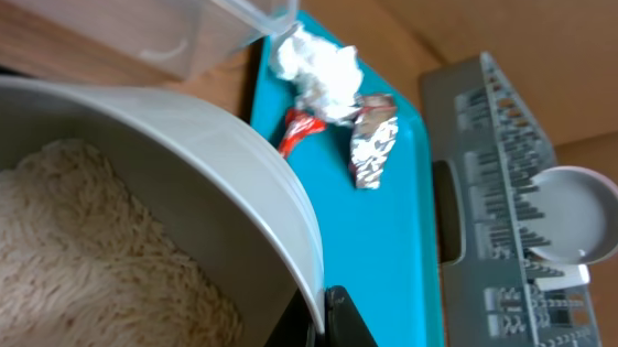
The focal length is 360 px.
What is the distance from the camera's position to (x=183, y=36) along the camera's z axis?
211mm

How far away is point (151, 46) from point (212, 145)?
0.587 ft

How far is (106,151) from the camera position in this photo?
4.66 inches

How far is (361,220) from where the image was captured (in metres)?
0.380

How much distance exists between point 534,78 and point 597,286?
60.9cm

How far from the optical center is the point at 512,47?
26.11 inches

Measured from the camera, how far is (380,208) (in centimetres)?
41.1

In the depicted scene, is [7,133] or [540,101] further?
[540,101]

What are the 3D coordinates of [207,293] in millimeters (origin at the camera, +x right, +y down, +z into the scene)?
(-38, 46, 137)

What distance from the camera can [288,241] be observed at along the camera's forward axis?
7.8 cm

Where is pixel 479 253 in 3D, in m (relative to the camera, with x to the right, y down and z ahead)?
(0.229, 0.108, 0.469)

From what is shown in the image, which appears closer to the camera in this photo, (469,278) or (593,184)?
(469,278)

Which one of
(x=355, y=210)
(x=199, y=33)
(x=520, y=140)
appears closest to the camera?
(x=199, y=33)

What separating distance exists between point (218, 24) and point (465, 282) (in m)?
0.441

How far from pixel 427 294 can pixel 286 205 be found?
0.402m

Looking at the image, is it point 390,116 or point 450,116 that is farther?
point 450,116

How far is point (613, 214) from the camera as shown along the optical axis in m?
0.634

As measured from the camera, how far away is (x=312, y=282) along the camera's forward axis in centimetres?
7.7

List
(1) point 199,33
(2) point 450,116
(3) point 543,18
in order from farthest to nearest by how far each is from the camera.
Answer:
(3) point 543,18, (2) point 450,116, (1) point 199,33

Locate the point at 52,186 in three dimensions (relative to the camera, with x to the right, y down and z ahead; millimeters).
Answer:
(-82, 4, 116)

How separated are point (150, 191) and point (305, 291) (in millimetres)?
79

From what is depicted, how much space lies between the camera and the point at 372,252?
1.246 feet

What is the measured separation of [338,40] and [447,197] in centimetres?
27.3
